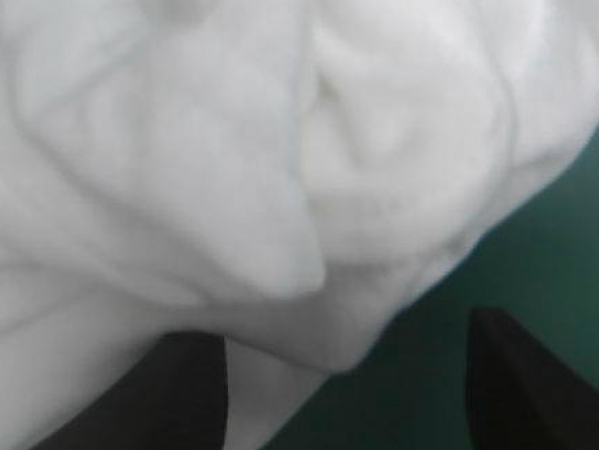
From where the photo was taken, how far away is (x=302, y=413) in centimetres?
15.0

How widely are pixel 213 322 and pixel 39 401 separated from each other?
0.035 metres

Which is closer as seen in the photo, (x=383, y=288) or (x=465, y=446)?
(x=383, y=288)

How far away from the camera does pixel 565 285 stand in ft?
0.457

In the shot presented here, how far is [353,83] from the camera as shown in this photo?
107 millimetres

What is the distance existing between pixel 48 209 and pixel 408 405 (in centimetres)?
8.5

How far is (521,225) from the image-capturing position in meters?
0.137

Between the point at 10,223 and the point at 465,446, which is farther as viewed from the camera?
the point at 465,446

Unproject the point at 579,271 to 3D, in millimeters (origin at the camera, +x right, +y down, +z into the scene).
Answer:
(57, 10, 138)

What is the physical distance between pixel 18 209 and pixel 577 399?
0.084m

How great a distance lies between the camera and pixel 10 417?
12.3 cm

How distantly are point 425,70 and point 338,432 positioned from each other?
0.083 m

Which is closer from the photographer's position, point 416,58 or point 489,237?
point 416,58

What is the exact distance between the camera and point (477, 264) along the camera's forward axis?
0.139 meters

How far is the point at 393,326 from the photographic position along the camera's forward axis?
5.66 inches

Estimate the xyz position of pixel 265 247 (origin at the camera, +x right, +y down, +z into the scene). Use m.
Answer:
(-0.005, 0.003, 0.101)

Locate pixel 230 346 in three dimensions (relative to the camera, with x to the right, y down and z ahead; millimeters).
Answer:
(-13, 23, 133)

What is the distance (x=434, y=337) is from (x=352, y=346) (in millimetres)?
31

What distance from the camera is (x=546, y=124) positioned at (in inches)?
4.69

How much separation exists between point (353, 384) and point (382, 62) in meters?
0.073

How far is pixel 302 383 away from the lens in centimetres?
13.9
